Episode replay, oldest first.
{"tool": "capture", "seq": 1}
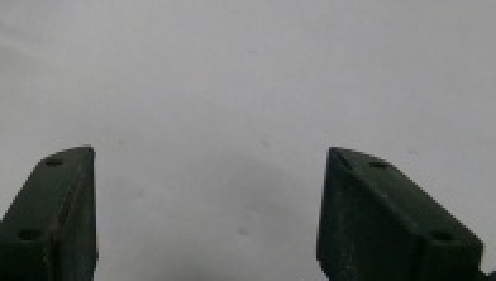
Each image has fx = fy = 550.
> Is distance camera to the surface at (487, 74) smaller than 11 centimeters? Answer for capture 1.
No.
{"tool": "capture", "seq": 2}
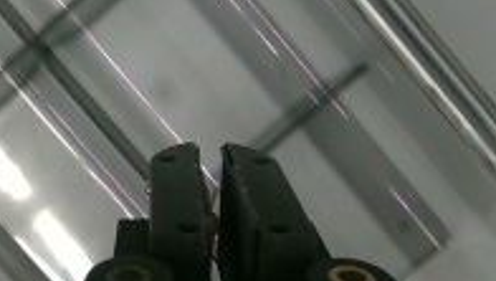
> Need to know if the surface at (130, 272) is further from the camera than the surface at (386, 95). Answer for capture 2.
No.
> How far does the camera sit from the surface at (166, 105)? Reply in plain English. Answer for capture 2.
The depth is 15.8 centimeters.
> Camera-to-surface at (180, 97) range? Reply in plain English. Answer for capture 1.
The depth is 15.6 centimeters.
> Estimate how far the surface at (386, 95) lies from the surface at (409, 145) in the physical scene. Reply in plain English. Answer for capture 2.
Approximately 1.6 centimeters.
